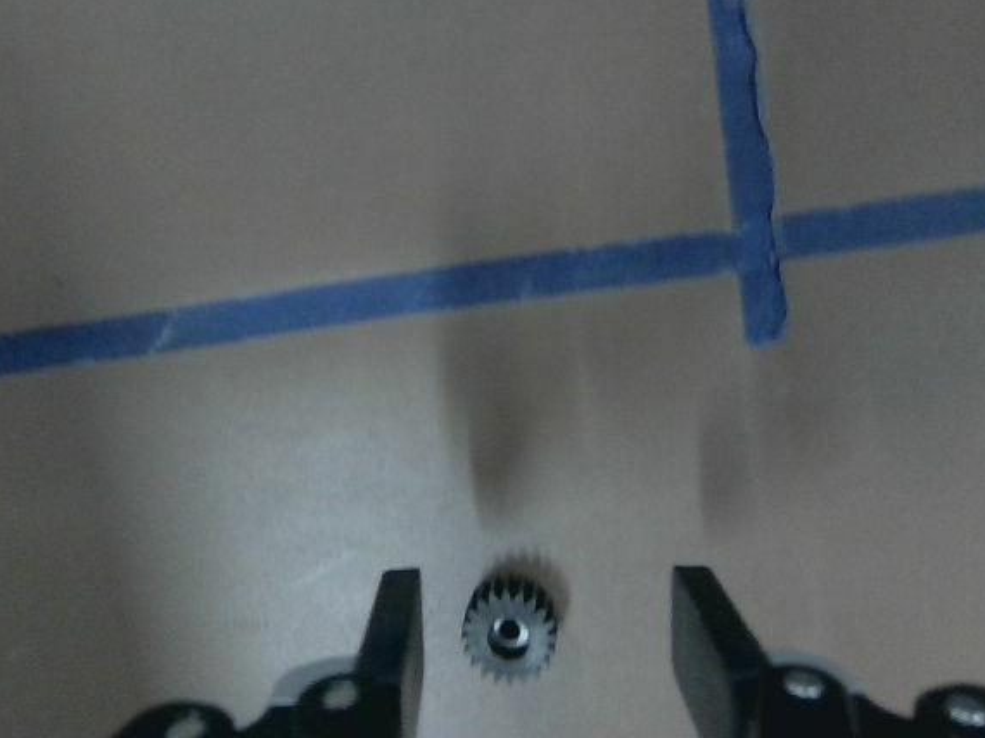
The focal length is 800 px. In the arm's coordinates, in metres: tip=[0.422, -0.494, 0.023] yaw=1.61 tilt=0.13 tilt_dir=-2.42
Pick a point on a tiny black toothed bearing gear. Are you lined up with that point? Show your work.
Tiny black toothed bearing gear: pixel (510, 626)
Going straight down, the gripper lands at: (546, 566)
Error right in the picture ~ -0.009 m
Error up in the picture ~ -0.014 m
Picture right, in the arm's axes = (cos(yaw), sin(yaw)) = (cos(1.61), sin(1.61)) = (-0.039, 0.999)
Picture up, in the arm's axes = (-sin(yaw), cos(yaw)) = (-0.999, -0.039)
Move = error right * picture right + error up * picture up = -0.009 * (-0.039, 0.999) + (-0.014) * (-0.999, -0.039) = (0.014, -0.008) m
Goal = tip + move = (0.422, -0.494) + (0.014, -0.008) = (0.436, -0.502) m
Length of the move = sqrt(0.014**2 + (-0.008)**2) = 0.016 m
Lined up (within 0.02 m)? 0.016 < 0.02, so yes
